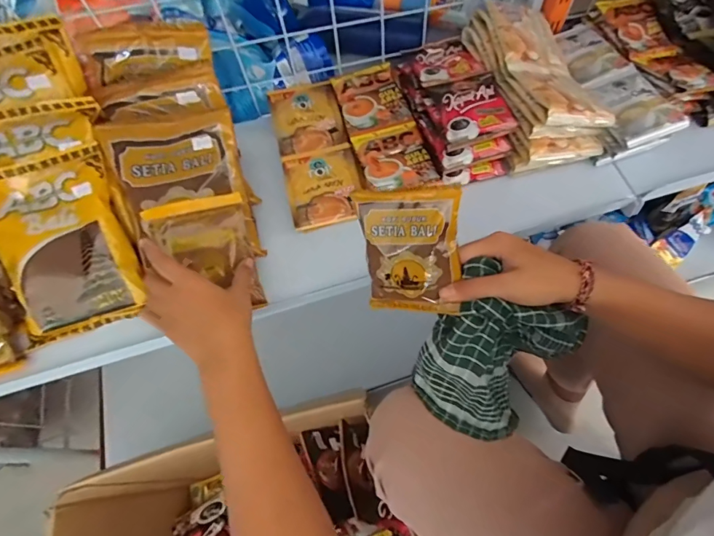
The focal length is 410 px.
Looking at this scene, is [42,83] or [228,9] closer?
[42,83]

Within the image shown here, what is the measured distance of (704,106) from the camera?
508 millimetres

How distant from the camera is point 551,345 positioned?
15.42 inches

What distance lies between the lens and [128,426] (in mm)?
1011

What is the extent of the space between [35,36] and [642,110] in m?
0.669

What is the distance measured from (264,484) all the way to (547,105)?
1.505 feet

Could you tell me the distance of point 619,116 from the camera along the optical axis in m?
0.476

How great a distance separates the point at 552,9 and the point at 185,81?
48.7 cm

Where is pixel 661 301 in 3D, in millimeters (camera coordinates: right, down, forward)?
(269, 29, 336)

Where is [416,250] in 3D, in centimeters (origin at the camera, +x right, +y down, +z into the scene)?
(5.1, -1.4, 34.0)

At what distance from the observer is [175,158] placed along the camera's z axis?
464mm

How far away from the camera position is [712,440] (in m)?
0.409

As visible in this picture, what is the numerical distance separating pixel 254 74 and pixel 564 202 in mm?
466

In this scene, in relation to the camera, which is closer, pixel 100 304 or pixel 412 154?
pixel 100 304

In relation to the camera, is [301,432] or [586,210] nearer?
[586,210]

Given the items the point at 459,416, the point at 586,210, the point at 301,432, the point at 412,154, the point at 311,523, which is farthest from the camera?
the point at 301,432

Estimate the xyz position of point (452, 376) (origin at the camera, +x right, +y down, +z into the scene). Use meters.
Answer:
(0.093, 0.104, 0.387)

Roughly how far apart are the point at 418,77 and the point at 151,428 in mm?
989

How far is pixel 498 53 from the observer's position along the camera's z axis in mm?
498

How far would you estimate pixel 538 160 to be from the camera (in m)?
0.474

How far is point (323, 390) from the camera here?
89.4 cm

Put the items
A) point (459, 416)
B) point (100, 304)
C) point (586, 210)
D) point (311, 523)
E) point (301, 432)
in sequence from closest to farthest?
point (311, 523) < point (459, 416) < point (100, 304) < point (586, 210) < point (301, 432)

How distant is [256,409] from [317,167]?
1.002 ft
